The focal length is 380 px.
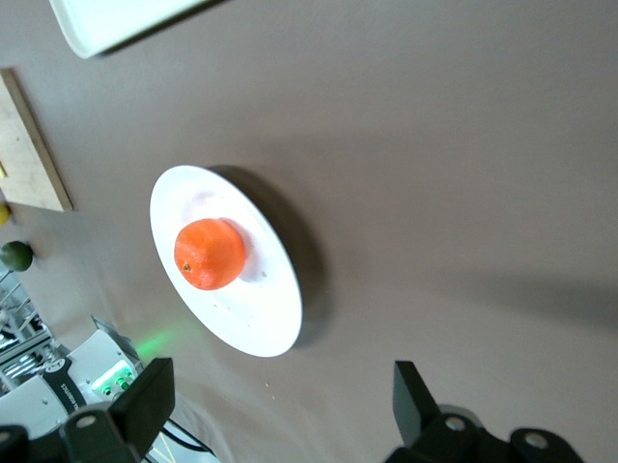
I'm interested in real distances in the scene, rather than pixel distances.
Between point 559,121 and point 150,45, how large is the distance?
1.176 ft

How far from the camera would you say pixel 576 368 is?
0.243 m

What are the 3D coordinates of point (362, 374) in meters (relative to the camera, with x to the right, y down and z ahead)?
(0.052, 0.144, 0.378)

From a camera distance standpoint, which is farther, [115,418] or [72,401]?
[72,401]

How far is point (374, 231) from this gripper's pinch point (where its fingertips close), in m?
0.158

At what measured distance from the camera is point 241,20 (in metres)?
0.287

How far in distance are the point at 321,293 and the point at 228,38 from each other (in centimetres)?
24.0

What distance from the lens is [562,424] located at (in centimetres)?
26.6

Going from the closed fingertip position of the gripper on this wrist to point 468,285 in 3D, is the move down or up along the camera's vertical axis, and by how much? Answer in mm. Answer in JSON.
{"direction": "up", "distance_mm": 22}

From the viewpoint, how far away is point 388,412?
0.377 metres

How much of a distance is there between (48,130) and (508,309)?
0.693 metres

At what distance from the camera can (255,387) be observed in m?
0.535

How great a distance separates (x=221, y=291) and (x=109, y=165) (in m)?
0.253

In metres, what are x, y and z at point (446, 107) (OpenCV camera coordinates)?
(0.082, -0.076, 0.225)

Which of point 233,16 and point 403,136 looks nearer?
point 403,136

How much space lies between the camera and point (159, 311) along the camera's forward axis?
2.063 ft

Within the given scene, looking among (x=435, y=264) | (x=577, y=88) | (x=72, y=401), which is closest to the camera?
(x=577, y=88)

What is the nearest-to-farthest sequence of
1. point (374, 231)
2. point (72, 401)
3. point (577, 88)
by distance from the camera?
1. point (577, 88)
2. point (374, 231)
3. point (72, 401)

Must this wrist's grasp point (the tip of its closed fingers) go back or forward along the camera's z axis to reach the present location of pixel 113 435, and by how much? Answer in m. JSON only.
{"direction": "back", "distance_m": 0.063}

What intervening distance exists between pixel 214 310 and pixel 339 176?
255 mm

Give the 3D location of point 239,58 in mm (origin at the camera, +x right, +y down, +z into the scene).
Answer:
(-59, -143, 304)

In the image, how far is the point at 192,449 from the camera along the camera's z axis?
2.690 feet

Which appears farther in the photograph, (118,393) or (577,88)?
(118,393)

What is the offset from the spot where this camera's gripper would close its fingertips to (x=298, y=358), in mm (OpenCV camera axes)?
(-4, 87, 272)

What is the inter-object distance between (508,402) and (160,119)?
0.423 m

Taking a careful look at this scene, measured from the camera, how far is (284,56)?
0.913 ft

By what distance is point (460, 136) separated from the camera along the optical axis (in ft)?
0.745
